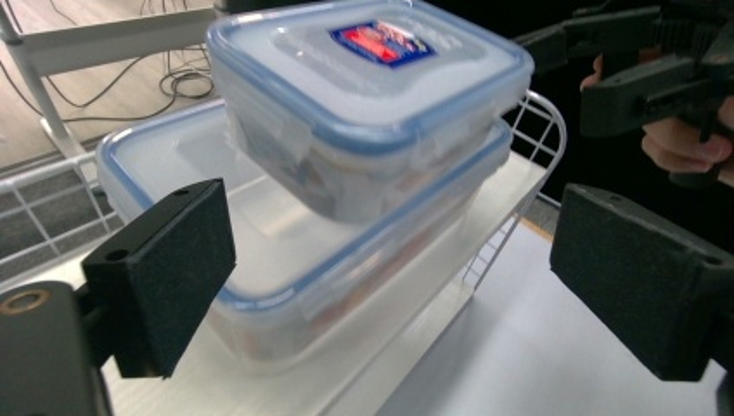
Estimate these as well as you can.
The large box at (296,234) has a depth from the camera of 142 millimeters.
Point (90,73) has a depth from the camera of 1782 millimeters.
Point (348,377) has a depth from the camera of 174 millimeters.
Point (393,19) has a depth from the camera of 176 millimeters.
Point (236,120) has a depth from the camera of 146 millimeters.
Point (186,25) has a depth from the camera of 1527 millimeters.
